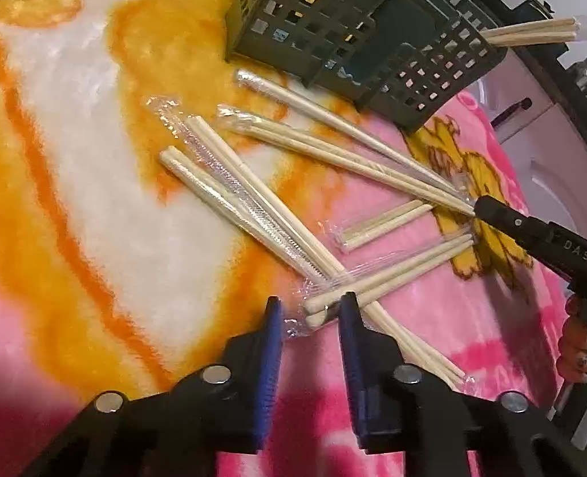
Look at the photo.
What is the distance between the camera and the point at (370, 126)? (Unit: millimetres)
~244 millimeters
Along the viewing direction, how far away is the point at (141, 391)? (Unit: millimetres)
~93 millimeters
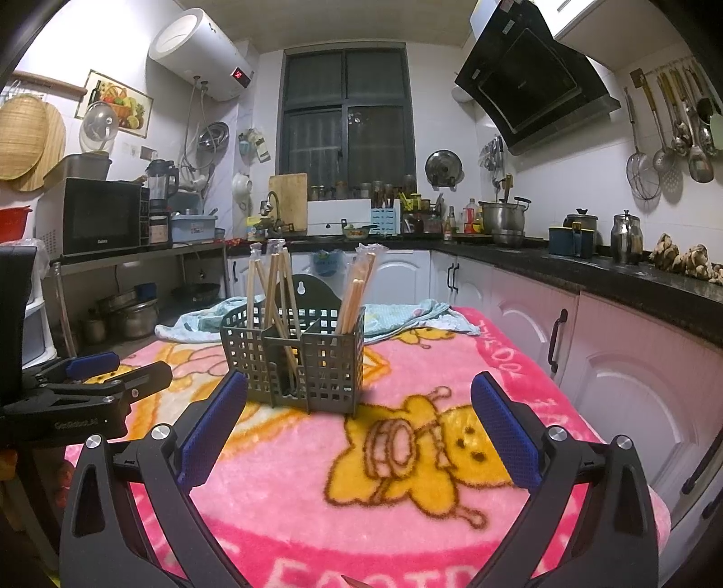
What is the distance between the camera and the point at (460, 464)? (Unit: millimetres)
~221 millimeters
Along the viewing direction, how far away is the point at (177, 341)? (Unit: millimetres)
~527 millimeters
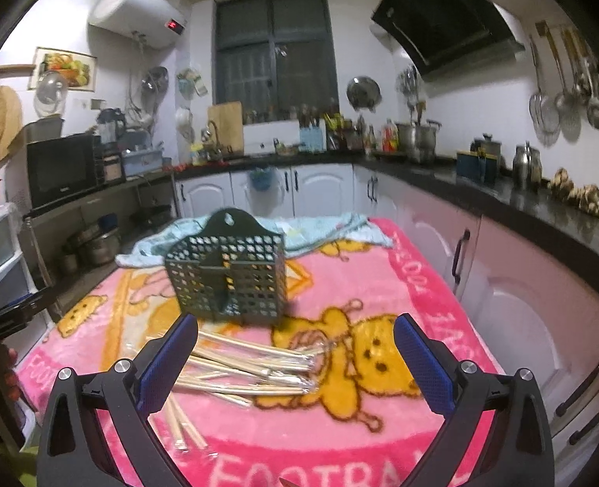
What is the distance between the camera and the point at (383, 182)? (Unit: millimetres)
~975 millimeters
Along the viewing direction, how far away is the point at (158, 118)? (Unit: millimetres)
~1559 millimeters
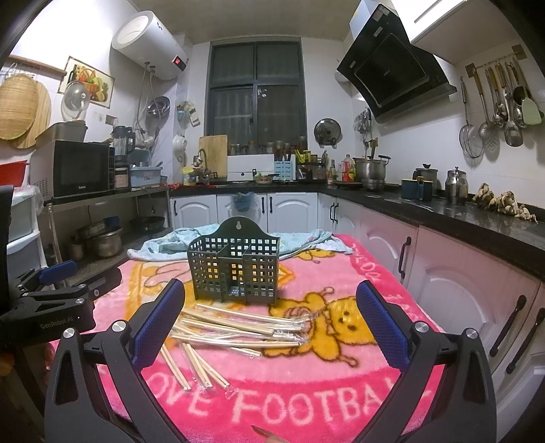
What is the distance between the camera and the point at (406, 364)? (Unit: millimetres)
~52 millimeters
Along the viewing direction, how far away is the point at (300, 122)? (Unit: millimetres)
~2098 millimeters
